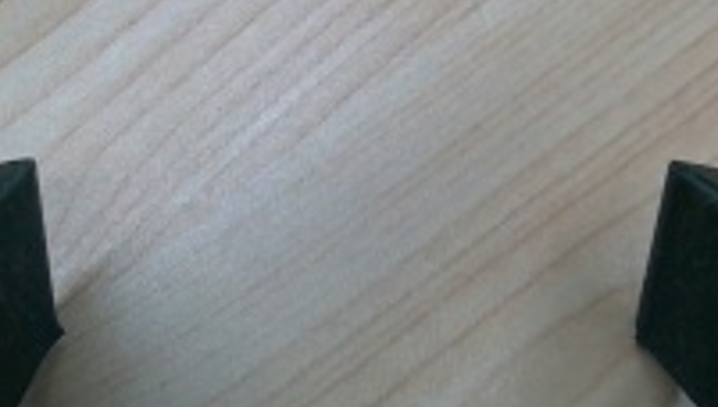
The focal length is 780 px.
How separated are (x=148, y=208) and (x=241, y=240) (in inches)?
0.55

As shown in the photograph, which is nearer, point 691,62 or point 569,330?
point 569,330

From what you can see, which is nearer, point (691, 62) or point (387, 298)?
point (387, 298)

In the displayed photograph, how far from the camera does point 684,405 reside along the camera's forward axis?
10.0 centimetres

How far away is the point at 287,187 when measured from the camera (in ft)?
0.358

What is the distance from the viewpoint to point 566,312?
0.104 m

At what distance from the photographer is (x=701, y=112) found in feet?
0.395

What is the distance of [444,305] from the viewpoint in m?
0.103

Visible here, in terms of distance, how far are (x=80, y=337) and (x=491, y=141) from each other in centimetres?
6.4

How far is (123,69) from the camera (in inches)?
4.55

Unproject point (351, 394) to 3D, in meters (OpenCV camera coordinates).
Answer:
(-0.001, 0.024, 0.097)

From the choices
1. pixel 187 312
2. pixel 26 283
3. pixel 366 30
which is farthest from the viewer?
pixel 366 30

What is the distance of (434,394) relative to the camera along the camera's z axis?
0.098m

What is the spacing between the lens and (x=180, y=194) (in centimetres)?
10.7

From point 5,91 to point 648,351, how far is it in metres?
0.097

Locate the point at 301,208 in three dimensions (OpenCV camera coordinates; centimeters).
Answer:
(-0.8, 0.1, 10.8)

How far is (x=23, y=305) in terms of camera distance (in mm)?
77

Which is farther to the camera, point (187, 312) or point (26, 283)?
point (187, 312)

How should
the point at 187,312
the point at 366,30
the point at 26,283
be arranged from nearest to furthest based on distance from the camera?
the point at 26,283 → the point at 187,312 → the point at 366,30

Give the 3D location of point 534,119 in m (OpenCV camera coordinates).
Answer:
(0.026, -0.012, 0.117)

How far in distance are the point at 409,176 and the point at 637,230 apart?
3.2 centimetres

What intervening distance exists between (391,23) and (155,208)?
47 mm
